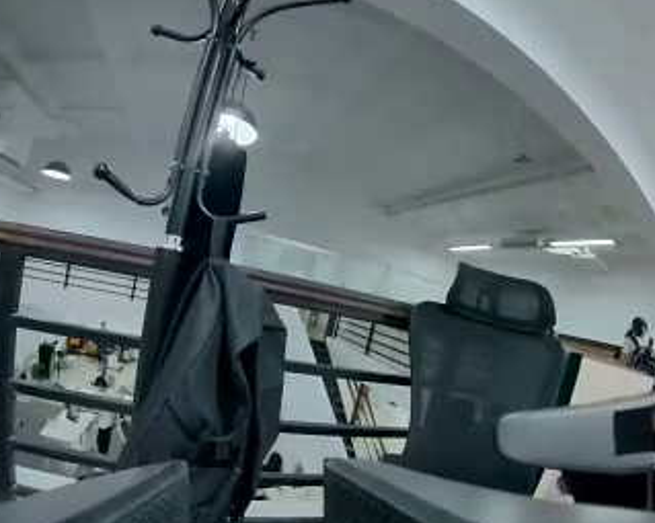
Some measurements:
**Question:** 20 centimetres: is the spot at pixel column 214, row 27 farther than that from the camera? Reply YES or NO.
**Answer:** YES.

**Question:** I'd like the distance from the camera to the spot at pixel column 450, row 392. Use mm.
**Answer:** 792 millimetres or so.

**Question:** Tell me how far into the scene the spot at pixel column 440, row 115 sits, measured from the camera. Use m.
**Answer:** 3.656 metres.

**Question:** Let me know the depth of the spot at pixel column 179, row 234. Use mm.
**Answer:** The spot at pixel column 179, row 234 sits about 422 millimetres away.

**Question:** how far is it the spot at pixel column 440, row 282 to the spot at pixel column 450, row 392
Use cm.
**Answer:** Looks like 678.1 centimetres.

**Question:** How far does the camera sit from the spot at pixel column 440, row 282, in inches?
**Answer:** Depth: 282.9 inches.

